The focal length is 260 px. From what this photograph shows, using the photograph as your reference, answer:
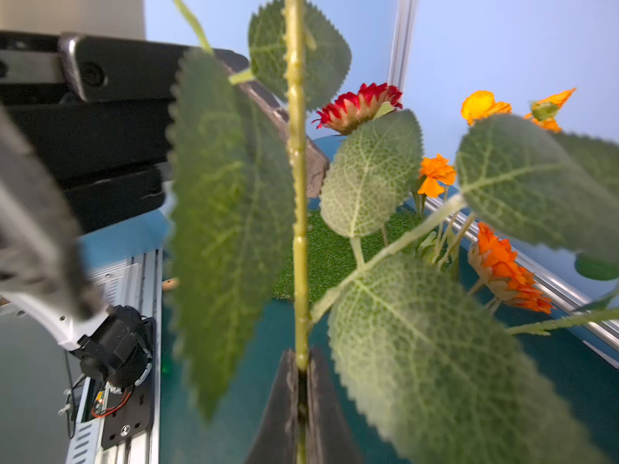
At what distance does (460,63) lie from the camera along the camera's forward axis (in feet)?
1.945

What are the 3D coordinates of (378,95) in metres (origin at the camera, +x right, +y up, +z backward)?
(0.075, 0.143, -0.290)

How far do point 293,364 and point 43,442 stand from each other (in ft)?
1.964

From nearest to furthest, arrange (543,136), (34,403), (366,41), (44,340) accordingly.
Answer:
(543,136) → (34,403) → (44,340) → (366,41)

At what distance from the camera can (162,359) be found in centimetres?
50.5

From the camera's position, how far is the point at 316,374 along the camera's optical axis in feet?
0.262

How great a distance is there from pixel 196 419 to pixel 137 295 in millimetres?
332

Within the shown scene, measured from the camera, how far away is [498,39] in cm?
50.9

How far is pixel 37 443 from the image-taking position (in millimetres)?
405

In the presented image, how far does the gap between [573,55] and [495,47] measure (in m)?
0.137

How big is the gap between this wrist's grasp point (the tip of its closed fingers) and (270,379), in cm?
43.5

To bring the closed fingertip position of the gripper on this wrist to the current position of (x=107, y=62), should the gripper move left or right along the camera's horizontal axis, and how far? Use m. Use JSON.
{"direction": "left", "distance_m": 0.051}

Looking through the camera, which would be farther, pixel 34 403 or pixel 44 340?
pixel 44 340

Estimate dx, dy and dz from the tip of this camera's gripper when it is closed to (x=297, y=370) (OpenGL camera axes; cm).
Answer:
(0.1, 0.8, 1.5)

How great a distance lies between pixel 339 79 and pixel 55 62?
8.6 centimetres

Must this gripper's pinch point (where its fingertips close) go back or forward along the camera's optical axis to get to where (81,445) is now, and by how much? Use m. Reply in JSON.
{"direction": "forward", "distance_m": 0.305}

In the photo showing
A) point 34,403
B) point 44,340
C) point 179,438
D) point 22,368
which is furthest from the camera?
point 44,340

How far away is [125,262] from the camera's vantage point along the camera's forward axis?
2.291 ft

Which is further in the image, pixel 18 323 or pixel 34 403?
pixel 18 323

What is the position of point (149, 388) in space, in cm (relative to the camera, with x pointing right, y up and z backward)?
(-28.6, -25.8, -45.5)

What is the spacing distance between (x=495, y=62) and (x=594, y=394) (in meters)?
0.572

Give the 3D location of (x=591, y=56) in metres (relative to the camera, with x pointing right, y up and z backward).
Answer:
(0.419, 0.244, -0.401)

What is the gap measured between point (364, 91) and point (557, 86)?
38.8cm

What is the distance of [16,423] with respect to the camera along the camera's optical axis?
42.4cm

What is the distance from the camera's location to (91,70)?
6.5 centimetres

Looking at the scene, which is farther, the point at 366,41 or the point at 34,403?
the point at 366,41

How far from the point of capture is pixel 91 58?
0.063 meters
